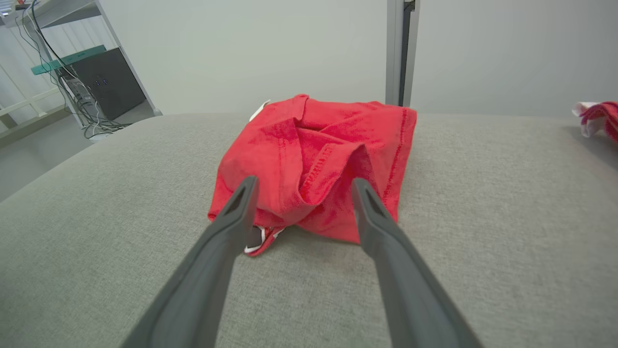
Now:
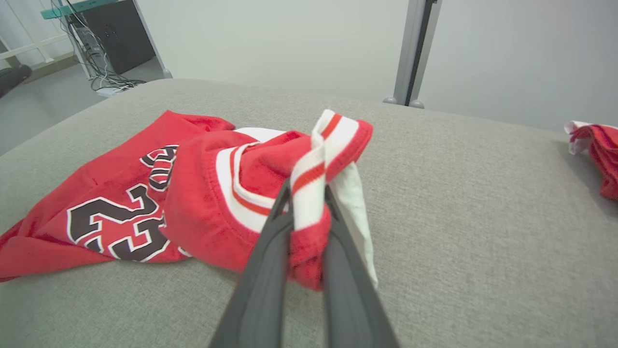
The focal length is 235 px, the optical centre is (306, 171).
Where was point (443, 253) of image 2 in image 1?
[479, 265]
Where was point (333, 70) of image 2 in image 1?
[322, 89]
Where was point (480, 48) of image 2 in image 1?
[464, 48]
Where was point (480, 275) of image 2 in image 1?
[528, 286]
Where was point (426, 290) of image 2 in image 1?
[469, 314]
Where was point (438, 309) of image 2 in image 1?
[489, 336]
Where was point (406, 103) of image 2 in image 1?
hidden
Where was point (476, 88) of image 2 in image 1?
[466, 88]
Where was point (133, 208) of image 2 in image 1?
moved
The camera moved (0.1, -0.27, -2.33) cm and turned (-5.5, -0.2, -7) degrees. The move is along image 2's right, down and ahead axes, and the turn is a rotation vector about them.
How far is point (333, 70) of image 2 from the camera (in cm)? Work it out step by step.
In image 1: (322, 89)
Lens distortion: small
Corrected for the turn = (322, 89) rotated by (5.5, 0.2, 7) degrees = (335, 66)
Parallax in y = 66 − 70 = -4 px, too small to triangulate
Depth by eye ≈ 67.5 cm
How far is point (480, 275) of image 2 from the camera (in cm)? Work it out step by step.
In image 1: (528, 286)
Lens distortion: too large to triangulate
Depth by eye ≈ 16.8 cm
